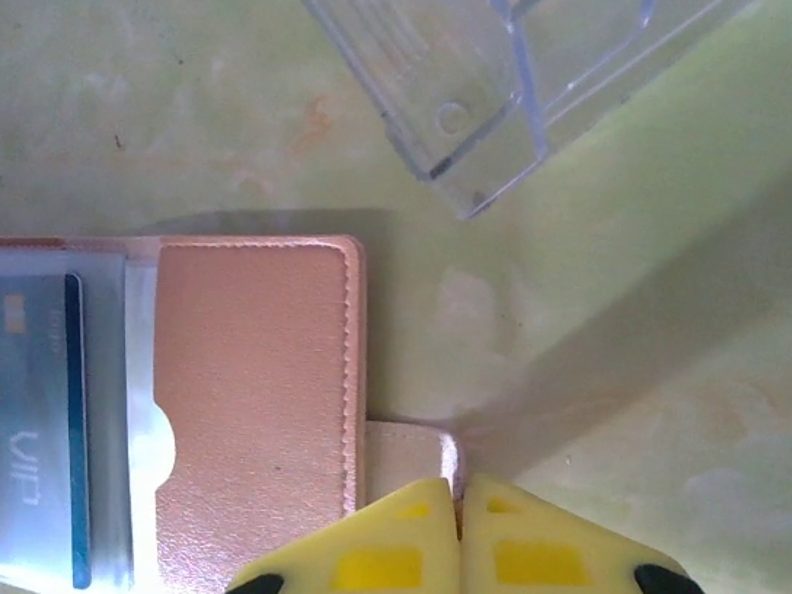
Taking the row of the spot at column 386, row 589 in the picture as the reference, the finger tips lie above it.
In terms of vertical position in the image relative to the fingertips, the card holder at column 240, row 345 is further up.
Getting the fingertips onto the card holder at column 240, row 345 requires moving 2.0 in left, 0.0 in up and 1.9 in forward.
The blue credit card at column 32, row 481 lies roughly 5.3 in from the fingertips.
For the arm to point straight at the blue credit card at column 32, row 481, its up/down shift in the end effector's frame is 1.7 in down.
